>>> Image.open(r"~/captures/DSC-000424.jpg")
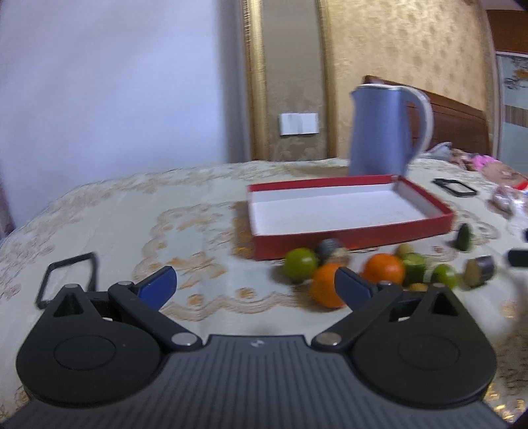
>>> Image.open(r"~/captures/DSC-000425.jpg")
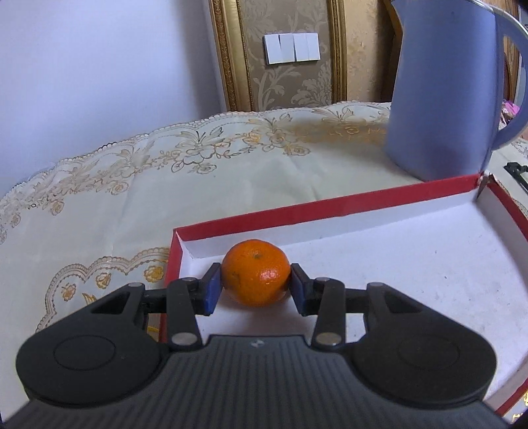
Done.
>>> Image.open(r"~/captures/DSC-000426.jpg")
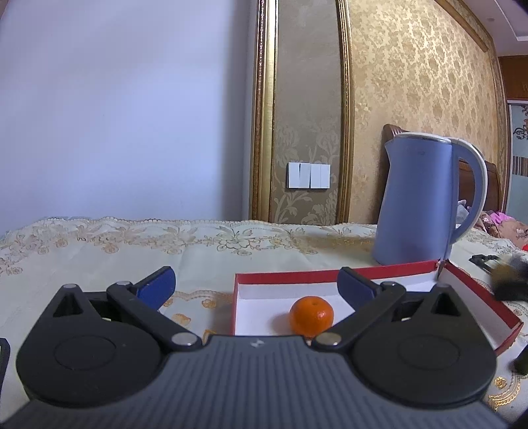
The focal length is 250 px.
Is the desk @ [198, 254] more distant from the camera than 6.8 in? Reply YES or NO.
YES
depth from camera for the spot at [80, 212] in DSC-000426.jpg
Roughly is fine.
Its depth is about 29 in.
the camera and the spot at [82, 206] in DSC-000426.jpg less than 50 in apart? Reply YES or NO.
YES
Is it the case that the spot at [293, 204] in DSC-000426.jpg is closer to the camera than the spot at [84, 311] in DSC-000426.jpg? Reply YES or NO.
NO
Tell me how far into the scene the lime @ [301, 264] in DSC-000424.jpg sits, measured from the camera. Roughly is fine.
I'd say 10 in.
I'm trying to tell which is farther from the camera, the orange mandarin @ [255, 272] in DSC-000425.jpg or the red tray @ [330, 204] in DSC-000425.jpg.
Probably the red tray.
